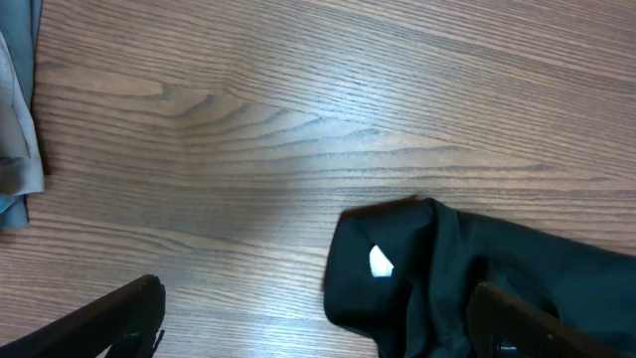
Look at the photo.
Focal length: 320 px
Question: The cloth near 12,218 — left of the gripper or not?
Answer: Yes.

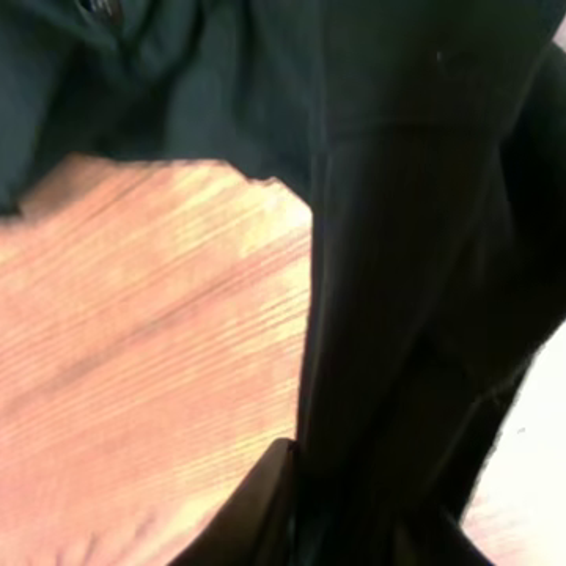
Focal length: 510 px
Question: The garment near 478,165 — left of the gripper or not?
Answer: No.

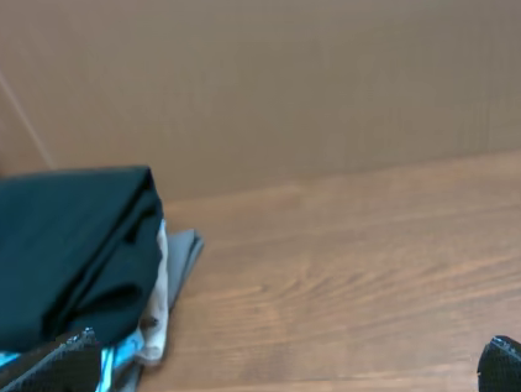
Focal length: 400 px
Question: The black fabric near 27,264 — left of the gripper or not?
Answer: Yes.

